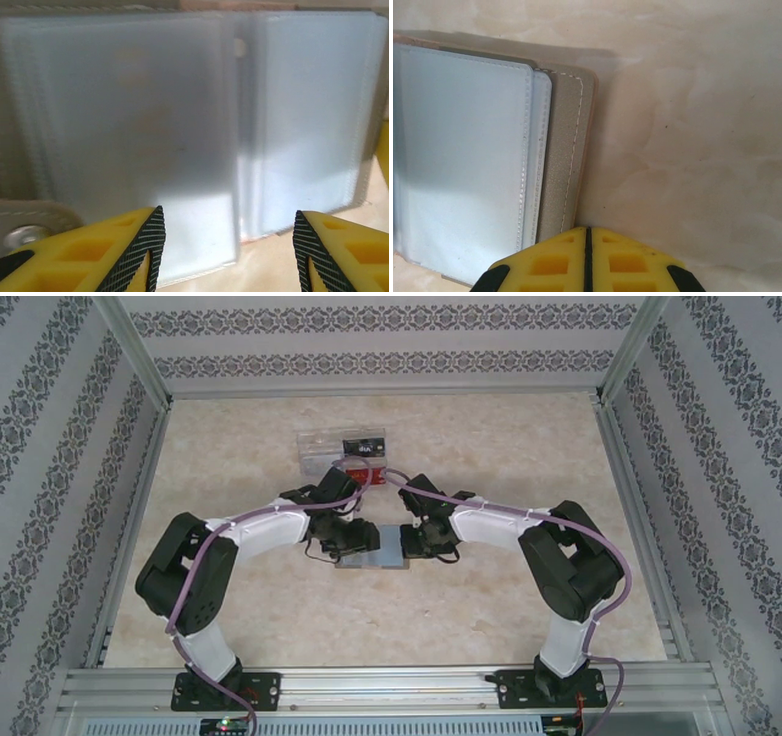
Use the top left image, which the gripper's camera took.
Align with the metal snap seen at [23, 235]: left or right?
left

